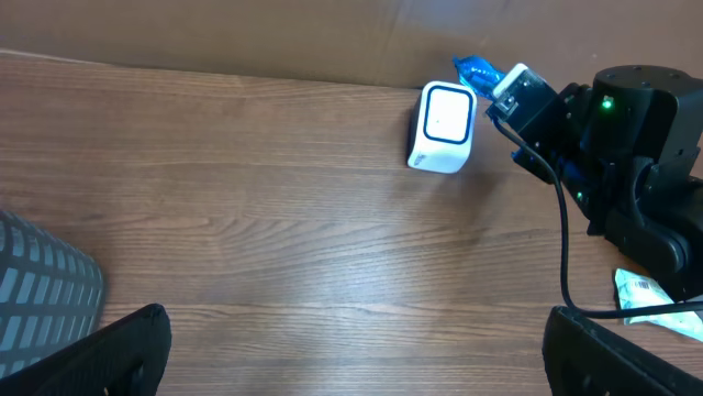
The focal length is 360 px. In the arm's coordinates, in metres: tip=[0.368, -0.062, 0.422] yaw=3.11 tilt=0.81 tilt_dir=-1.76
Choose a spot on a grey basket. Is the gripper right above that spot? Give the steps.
Grey basket: pixel (52, 285)
Spot straight below the gripper: (300, 325)
Error right in the picture: about -0.239 m
Error up in the picture: about 0.031 m
Picture right, in the arm's axes = (cos(yaw), sin(yaw)) = (cos(3.11), sin(3.11)) = (-1.000, 0.032)
Picture up, in the arm's axes = (-sin(yaw), cos(yaw)) = (-0.032, -1.000)
Move = error right * picture right + error up * picture up = -0.239 * (-1.000, 0.032) + 0.031 * (-0.032, -1.000) = (0.238, -0.039) m
Goal = tip + move = (0.368, -0.062) + (0.238, -0.039) = (0.606, -0.101) m
Length of the move = sqrt(0.238^2 + (-0.039)^2) = 0.241 m
Lined up (within 0.02 m)? 0.241 >= 0.02, so no
